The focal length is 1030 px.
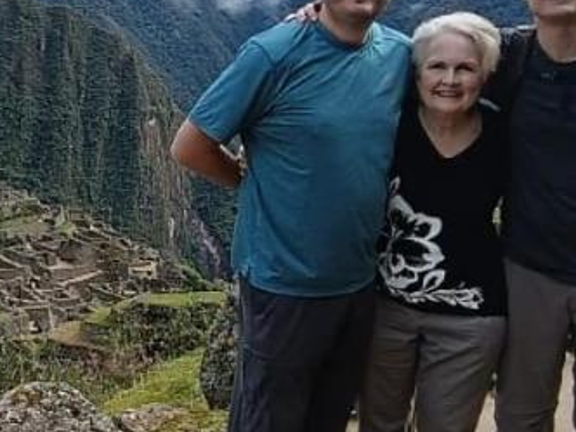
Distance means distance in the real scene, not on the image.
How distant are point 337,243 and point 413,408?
81cm

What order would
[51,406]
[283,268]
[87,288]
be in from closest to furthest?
1. [283,268]
2. [51,406]
3. [87,288]

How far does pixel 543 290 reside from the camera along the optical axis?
2.77 metres

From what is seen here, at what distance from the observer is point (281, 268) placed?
2.51 m

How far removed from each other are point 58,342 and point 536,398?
18676 mm

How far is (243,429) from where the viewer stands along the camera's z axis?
2.68 m

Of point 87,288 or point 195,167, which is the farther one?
point 87,288

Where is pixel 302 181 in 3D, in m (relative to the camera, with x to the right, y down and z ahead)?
(0.02, -0.08, 2.49)

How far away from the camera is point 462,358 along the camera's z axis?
9.05ft

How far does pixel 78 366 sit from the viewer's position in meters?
12.3

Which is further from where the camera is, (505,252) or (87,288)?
(87,288)

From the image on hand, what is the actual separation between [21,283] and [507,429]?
30111mm

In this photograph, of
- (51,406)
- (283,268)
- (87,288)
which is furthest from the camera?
(87,288)

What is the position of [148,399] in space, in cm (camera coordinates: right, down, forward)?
(-77, 100, 555)

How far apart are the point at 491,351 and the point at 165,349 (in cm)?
1391

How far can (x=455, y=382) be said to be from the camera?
9.10 feet

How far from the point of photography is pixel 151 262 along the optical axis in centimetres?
4151

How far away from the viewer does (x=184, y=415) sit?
4.84m

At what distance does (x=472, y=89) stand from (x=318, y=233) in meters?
0.49

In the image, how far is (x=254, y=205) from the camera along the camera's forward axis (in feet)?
8.43

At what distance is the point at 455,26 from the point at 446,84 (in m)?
0.15

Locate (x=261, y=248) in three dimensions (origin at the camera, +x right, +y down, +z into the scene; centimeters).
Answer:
(-8, 8, 254)

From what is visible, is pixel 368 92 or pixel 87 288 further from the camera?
pixel 87 288
